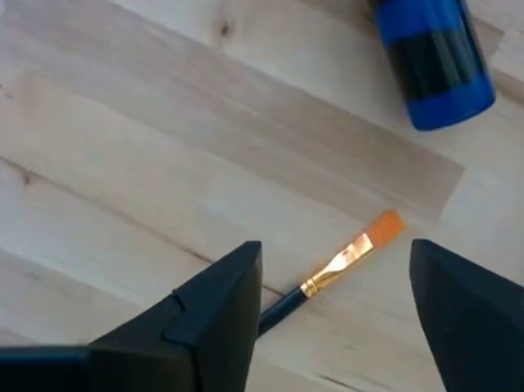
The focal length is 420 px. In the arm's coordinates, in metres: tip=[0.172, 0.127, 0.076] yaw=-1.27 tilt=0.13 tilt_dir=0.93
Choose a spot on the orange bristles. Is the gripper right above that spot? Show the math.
Orange bristles: pixel (379, 229)
Spot straight below the gripper: (343, 180)
Offset right in the image ≈ 0.018 m
Offset up in the image ≈ -0.023 m
Image right, in the arm's axes = (cos(yaw), sin(yaw)) = (cos(-1.27), sin(-1.27)) = (0.296, -0.955)
Image up, in the arm's axes = (-sin(yaw), cos(yaw)) = (0.955, 0.296)
Move = offset right × image right + offset up × image up = 0.018 × (0.296, -0.955) + (-0.023) × (0.955, 0.296) = (-0.017, -0.024) m
Goal = tip + move = (0.172, 0.127) + (-0.017, -0.024) = (0.155, 0.103) m
Length of the move = √((-0.017)² + (-0.024)²) = 0.029 m
Lined up (within 0.02 m)? 0.029 ≥ 0.02, so no
